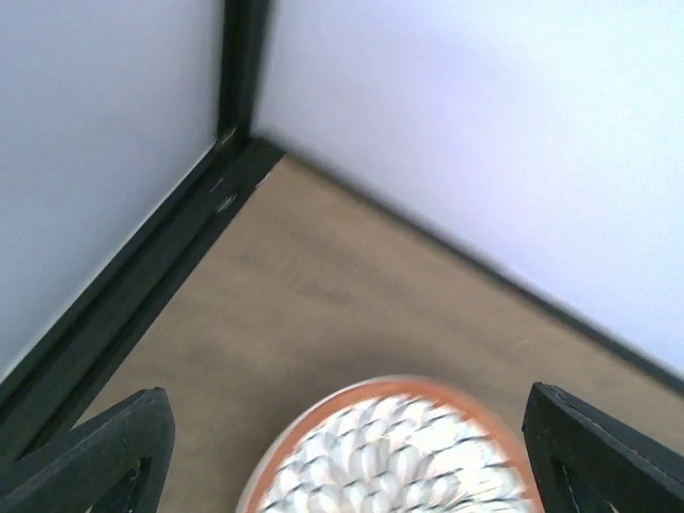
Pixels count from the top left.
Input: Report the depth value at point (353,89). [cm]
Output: 31.4 cm.
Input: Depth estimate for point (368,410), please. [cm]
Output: I'd estimate 28.8 cm.
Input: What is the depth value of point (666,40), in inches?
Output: About 8.4 in from the camera.
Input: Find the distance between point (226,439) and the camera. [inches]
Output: Roughly 10.7 in from the viewpoint.
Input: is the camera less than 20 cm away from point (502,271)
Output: nope
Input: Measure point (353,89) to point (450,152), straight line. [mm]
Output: About 88 mm, straight-line.
